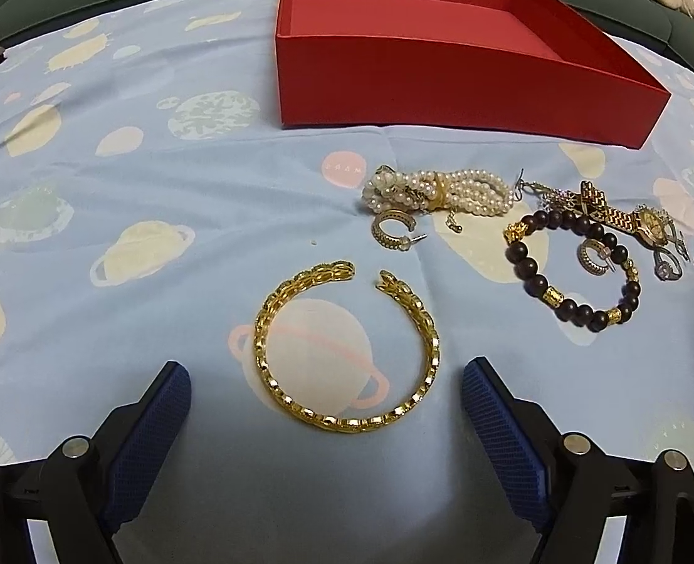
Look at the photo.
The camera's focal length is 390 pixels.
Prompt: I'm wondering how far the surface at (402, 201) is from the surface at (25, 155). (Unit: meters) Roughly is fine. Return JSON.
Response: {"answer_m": 0.23}

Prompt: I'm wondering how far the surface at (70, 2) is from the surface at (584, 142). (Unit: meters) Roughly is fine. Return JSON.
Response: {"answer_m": 1.10}

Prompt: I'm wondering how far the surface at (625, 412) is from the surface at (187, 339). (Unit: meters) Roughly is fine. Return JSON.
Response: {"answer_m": 0.16}

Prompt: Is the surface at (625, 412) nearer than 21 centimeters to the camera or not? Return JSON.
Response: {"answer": true}

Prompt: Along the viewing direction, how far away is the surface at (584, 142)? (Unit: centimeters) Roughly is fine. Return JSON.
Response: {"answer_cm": 19}

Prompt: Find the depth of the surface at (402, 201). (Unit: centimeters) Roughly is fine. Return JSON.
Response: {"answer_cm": 15}

